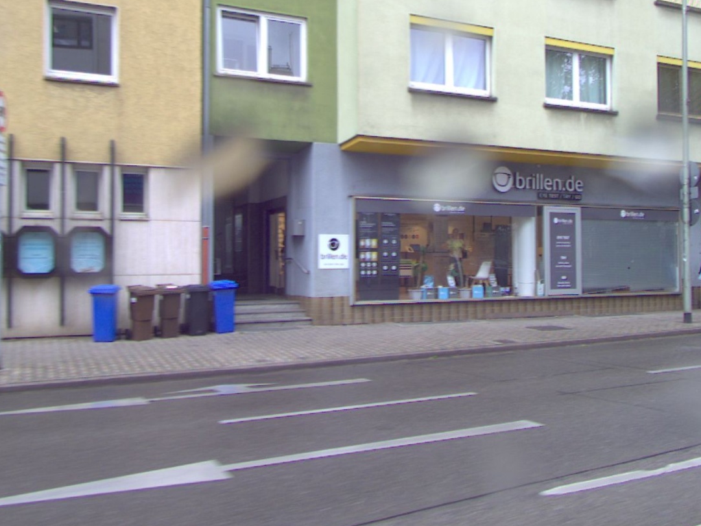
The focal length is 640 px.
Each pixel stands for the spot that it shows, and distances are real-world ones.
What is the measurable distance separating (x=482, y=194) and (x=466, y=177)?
578mm

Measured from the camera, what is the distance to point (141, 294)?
11.4 m

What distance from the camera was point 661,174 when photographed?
18.0 metres

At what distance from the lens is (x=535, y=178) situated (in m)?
16.1

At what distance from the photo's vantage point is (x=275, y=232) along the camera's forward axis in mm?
16648

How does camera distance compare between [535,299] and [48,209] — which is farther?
[535,299]

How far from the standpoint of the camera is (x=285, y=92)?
43.9 ft

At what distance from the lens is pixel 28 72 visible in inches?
440

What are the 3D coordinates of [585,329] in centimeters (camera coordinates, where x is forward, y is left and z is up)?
(1277, -461, -125)

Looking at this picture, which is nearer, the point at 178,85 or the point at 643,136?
the point at 178,85

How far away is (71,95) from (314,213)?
17.2 ft

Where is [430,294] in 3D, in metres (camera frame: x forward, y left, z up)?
(14.87, -1.83, -0.70)

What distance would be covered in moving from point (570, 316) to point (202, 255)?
8562 millimetres

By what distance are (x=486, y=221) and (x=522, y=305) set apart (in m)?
7.92

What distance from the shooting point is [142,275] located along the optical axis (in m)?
12.2

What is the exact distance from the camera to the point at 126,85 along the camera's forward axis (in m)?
11.9

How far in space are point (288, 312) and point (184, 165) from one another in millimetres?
3600

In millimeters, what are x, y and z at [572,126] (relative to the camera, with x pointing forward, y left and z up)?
(15293, -5289, 3139)

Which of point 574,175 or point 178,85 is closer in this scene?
point 178,85

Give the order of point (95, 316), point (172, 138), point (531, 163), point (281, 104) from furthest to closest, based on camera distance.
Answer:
point (531, 163) > point (281, 104) > point (172, 138) > point (95, 316)

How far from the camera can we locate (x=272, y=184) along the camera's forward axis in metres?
16.3

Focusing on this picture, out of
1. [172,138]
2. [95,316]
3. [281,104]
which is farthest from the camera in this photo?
[281,104]

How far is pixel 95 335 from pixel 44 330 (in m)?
1.09
